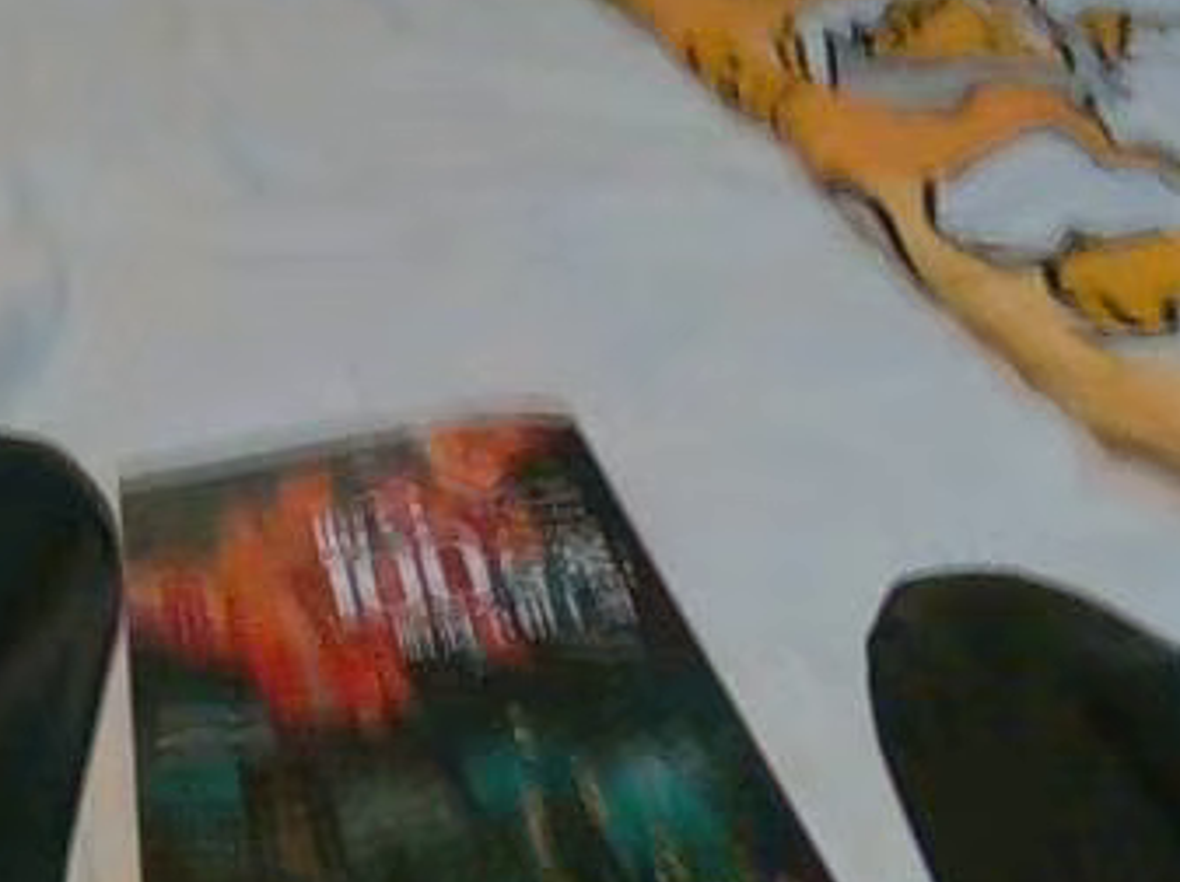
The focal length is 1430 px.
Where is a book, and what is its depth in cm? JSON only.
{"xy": [449, 740], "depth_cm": 32.7}
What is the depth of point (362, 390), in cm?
46.4
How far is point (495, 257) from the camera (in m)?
0.551
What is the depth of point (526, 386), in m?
0.465
